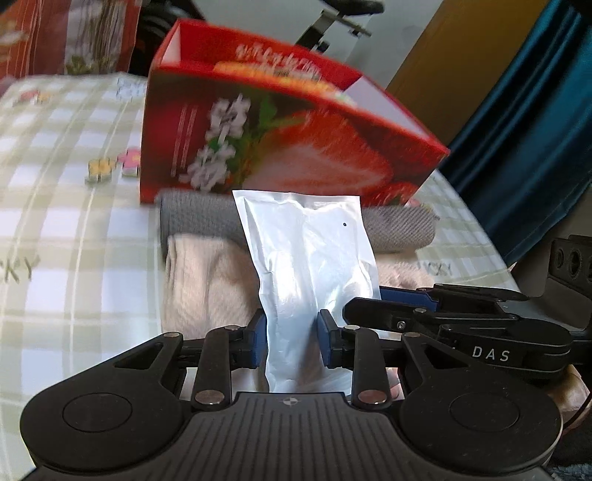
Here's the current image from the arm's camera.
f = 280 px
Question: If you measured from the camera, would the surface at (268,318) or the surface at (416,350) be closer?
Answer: the surface at (416,350)

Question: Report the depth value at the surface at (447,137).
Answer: 80.8 centimeters

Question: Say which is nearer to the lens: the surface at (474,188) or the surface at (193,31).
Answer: the surface at (193,31)

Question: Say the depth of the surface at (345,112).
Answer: 19.9 centimeters

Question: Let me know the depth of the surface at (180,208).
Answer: 17.8 centimeters

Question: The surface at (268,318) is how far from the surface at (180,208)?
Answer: 9.7 centimeters

